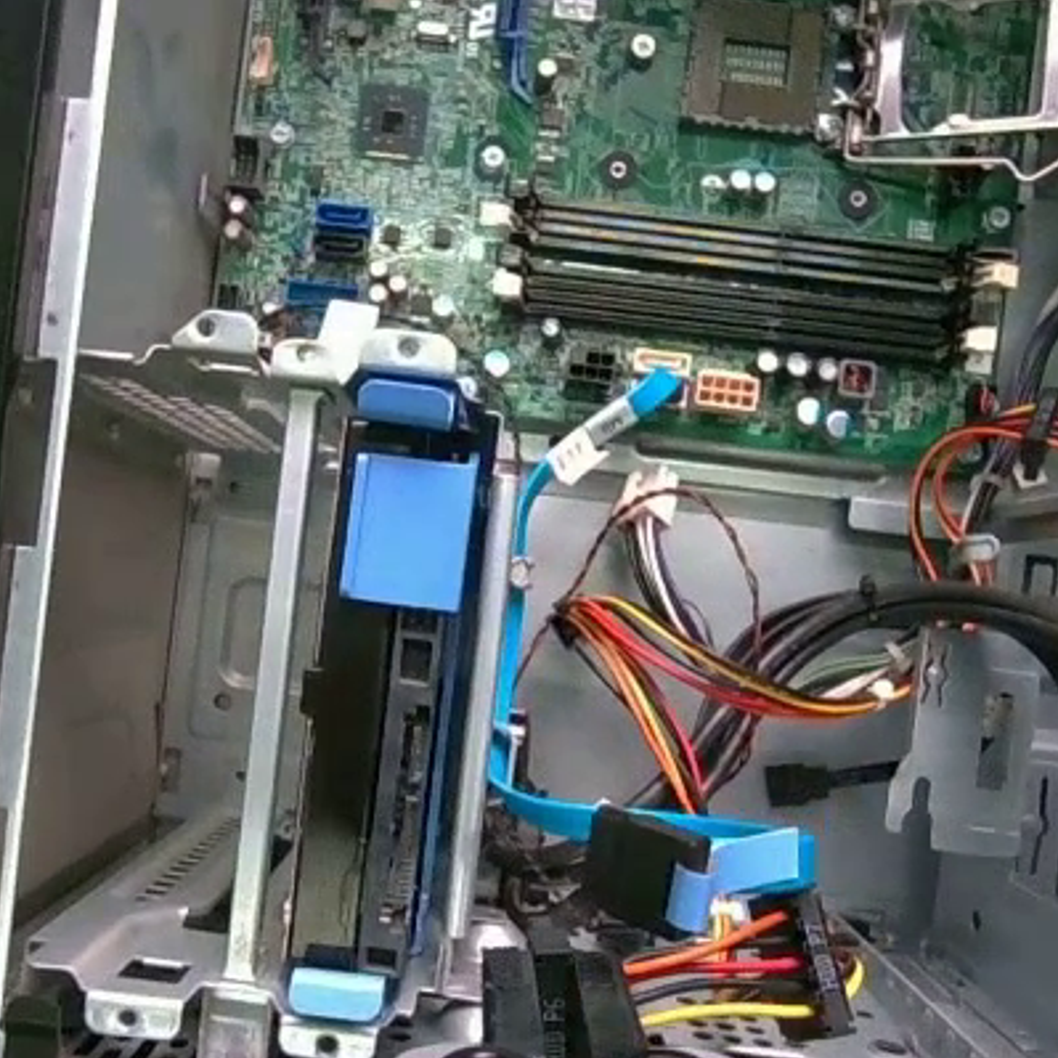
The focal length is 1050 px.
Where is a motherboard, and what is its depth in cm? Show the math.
Location: (566, 155)
Opposite edges: (233, 167), (1014, 208)
Span in the image = √((1014 - 233)² + (208 - 167)²) = 782 px
Physical span ≈ 24.4 cm
Distance = focal length × physical span / span in the image = 1050 × 24.4 / 782 = 32.8 cm
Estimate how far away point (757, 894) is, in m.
0.171
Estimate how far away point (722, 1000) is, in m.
0.165
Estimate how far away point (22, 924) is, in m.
0.220
